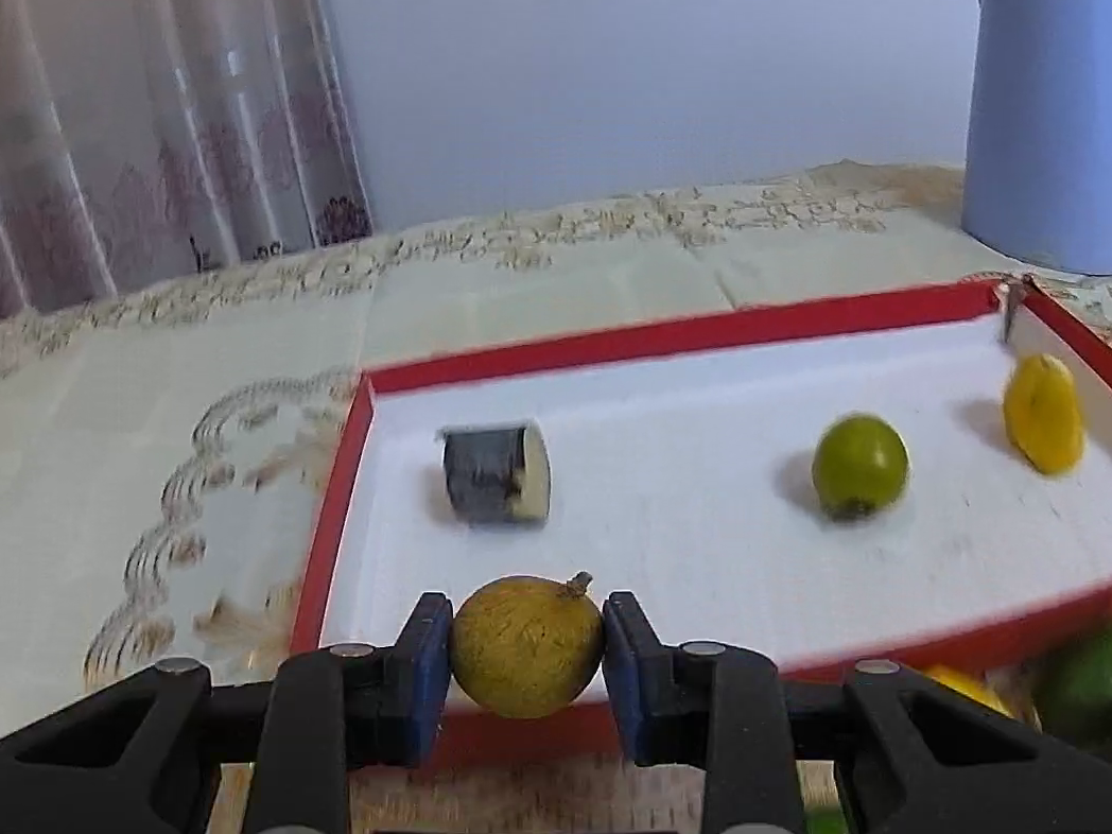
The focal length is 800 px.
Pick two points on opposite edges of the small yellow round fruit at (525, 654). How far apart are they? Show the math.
Real span ≈ 2.6 cm
Opposite edges: (522, 576), (529, 718)
Span in pixels = √((529 − 522)² + (718 − 576)²) = 142 px
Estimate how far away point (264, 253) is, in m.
1.203
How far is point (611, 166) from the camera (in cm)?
119.7
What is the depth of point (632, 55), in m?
1.089
